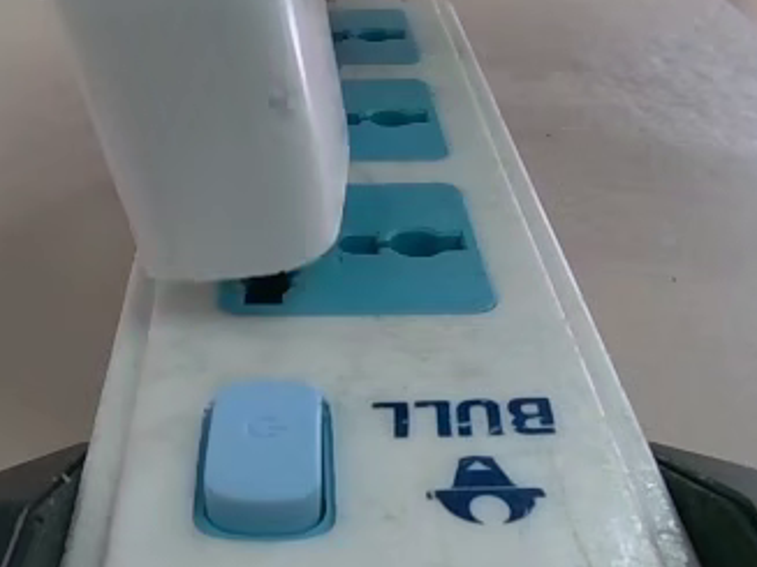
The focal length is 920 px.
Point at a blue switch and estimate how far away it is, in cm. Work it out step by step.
Location: (265, 438)
Edge pixels: (202, 459), (329, 459)
Size in the image = 329 - 202 = 127 px
Physical size ≈ 1.2 cm
Distance = focal length · physical size / size in the image = 920 · 1.2 / 127 = 8.7 cm
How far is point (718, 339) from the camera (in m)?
0.16
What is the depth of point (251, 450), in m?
0.08
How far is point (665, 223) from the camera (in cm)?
19.1
